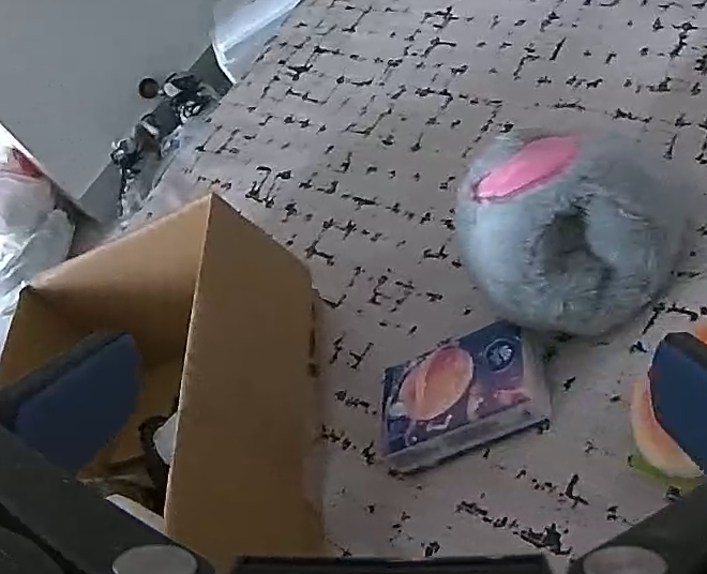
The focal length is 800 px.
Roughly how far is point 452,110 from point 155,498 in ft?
0.916

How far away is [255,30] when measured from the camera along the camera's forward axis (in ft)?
4.510

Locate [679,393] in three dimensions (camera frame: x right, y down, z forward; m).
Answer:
(0.046, 0.017, 0.109)

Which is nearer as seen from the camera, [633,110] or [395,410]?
[395,410]

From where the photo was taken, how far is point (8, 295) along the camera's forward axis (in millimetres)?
1484

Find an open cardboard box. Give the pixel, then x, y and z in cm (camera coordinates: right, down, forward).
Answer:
(251, 349), at (-4.5, 2.8, 35.1)

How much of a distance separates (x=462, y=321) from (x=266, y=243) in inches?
4.04

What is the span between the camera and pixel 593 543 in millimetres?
281

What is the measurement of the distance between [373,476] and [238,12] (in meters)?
1.261

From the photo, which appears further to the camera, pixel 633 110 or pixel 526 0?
pixel 526 0

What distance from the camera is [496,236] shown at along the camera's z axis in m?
0.308

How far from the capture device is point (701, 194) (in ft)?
1.098

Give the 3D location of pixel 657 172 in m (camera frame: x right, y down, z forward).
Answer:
(0.119, -0.042, 0.297)

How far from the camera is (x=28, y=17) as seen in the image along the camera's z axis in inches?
51.68

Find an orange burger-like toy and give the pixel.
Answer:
[663,440]

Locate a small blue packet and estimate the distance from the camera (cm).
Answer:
(465, 402), 31.9 cm

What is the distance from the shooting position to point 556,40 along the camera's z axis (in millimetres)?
452

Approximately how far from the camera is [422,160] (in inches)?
18.05

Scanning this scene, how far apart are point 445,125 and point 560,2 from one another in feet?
0.361

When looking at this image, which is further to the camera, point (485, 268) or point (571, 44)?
point (571, 44)
